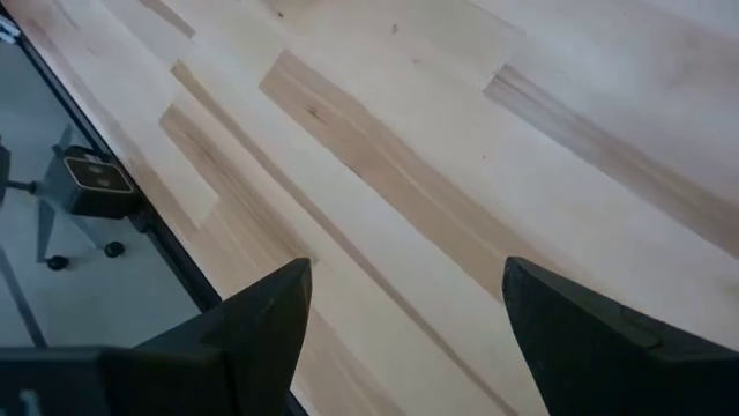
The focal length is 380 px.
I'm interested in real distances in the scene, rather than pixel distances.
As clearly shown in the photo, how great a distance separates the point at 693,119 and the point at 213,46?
35.0 cm

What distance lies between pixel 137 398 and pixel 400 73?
247 mm

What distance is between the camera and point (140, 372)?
0.136ft

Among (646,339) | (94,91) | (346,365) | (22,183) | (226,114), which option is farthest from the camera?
(22,183)

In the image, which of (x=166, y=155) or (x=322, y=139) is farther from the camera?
(x=166, y=155)

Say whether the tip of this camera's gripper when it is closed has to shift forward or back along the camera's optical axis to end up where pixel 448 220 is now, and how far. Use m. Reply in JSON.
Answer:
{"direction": "forward", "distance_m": 0.122}

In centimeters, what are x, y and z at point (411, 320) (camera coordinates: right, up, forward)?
(2.6, -6.9, 23.3)

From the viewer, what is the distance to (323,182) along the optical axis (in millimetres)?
270

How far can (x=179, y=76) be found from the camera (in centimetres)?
34.5

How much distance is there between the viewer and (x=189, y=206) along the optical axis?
320 millimetres

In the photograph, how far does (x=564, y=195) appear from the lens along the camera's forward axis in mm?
207

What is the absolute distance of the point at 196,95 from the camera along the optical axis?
1.094ft

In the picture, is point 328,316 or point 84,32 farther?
point 84,32

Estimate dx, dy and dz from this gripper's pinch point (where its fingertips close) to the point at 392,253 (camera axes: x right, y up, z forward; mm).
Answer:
(4, -10, 134)

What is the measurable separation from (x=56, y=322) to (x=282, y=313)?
111.76 inches

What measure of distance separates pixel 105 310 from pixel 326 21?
7.508 ft

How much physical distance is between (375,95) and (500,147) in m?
0.09

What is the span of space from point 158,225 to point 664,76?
378mm

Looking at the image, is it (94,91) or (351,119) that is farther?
(94,91)

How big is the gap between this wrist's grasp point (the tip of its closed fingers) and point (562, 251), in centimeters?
13.4

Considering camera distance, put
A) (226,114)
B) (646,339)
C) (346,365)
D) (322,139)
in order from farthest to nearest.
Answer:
(226,114) → (322,139) → (346,365) → (646,339)

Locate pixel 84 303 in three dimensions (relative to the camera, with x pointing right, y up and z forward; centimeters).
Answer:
(-160.6, -52.8, 209.3)

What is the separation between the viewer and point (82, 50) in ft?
1.36

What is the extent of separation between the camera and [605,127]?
20.2 centimetres

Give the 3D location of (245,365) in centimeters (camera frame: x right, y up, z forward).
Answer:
(-2.2, -2.8, 6.6)

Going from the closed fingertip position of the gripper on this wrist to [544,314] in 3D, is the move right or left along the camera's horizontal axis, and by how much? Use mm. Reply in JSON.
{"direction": "right", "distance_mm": 28}

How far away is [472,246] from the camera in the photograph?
22.3 cm
